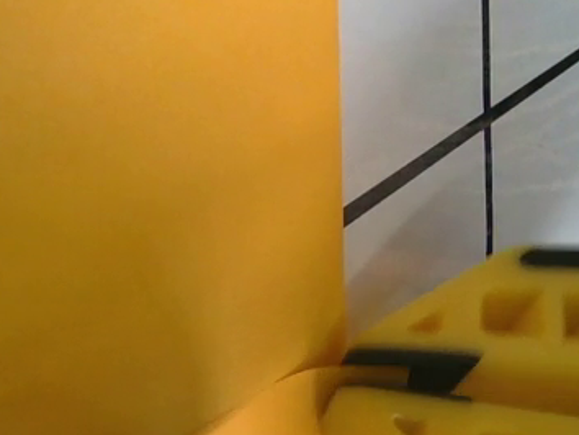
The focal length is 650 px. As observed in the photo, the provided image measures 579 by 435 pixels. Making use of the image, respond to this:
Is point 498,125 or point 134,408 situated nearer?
point 134,408

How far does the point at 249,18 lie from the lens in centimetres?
9.5

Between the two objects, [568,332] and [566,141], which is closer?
[568,332]

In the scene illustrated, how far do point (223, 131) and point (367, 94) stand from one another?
0.04m

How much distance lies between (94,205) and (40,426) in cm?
2.8

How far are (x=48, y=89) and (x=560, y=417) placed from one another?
86 mm

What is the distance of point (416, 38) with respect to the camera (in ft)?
0.44

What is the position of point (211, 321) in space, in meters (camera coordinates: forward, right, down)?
(0.097, -0.012, 0.016)

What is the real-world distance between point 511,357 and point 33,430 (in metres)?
0.07

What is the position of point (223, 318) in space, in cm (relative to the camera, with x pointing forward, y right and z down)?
(9.9, -1.0, 1.6)

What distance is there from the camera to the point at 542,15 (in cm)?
18.1

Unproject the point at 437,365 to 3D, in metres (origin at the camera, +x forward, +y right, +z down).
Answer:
(0.112, 0.025, 0.025)

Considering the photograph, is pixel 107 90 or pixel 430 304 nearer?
pixel 107 90

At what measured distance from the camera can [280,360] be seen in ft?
0.37

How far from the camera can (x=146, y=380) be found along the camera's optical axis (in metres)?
0.09

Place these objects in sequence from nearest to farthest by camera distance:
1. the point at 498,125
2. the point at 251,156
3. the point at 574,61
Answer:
the point at 251,156
the point at 498,125
the point at 574,61

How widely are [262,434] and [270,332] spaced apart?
0.70 inches

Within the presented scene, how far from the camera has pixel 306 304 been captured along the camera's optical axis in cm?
11.6

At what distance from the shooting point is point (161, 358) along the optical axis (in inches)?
3.54

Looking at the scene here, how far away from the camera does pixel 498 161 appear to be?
17.4cm

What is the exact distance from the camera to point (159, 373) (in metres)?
0.09

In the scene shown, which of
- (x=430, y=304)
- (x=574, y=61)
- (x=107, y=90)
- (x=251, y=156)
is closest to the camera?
(x=107, y=90)
